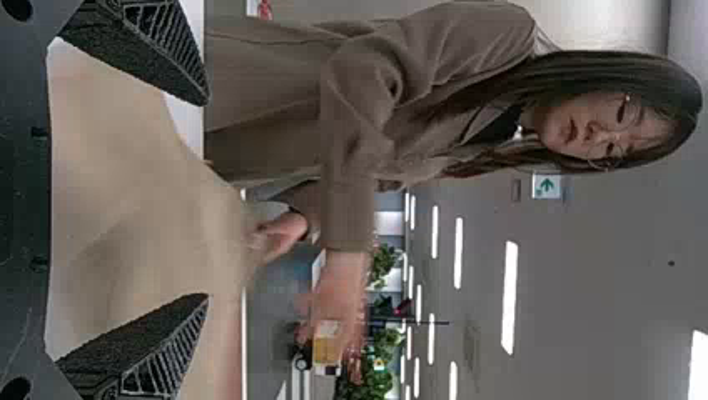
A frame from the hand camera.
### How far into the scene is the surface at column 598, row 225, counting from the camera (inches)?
100.3in

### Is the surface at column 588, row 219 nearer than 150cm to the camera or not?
no

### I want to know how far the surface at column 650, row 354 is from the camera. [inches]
80.9in

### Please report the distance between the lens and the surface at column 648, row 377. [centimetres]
207.0cm

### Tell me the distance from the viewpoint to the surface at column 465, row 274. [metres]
6.093m

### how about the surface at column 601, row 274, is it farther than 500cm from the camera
no

